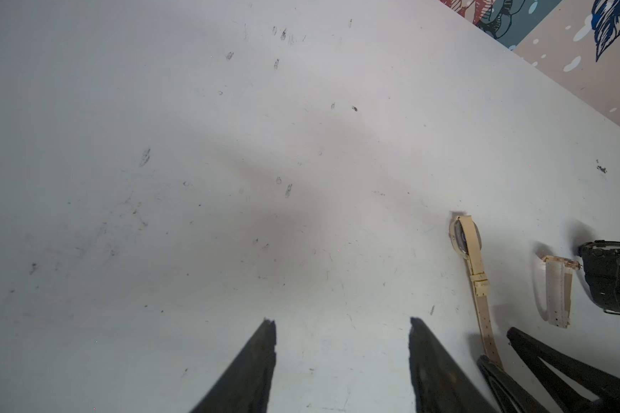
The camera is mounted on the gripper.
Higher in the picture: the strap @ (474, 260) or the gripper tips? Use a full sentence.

The strap @ (474, 260) is higher in the picture.

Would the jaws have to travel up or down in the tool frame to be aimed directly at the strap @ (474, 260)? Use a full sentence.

For pointing at the strap @ (474, 260), the required vertical shift in gripper coordinates is down.

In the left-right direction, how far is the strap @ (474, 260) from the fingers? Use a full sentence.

To be in line with the strap @ (474, 260), the fingertips should slide 13.2 centimetres right.

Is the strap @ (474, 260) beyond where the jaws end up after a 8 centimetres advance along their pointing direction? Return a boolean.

true

